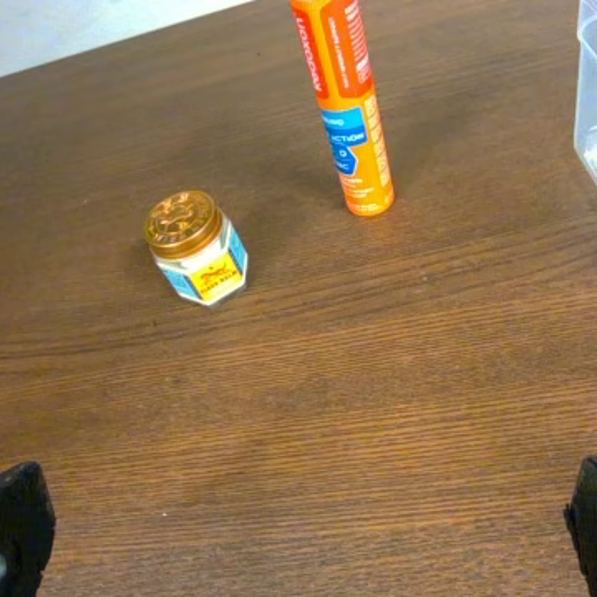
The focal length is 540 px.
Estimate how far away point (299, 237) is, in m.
0.311
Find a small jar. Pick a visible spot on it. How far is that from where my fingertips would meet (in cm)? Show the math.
Where the fingertips would meet: pixel (312, 490), depth ≈ 9.5 cm
Small jar: pixel (191, 234), depth ≈ 26.2 cm
Forward = object depth - fingertip depth = 26.2 - 9.5 = 16.7 cm
Right of the fingertips ≈ -6.0 cm
Down from the fingertips ≈ -6.5 cm
Straight-line distance = √(forward² + right² + down²) = √(16.7² + (-6.0)² + (-6.5)²) = 18.9 cm
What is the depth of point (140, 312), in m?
0.306
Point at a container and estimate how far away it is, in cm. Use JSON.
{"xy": [335, 33], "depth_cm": 22.5}
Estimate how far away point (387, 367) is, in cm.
24.4
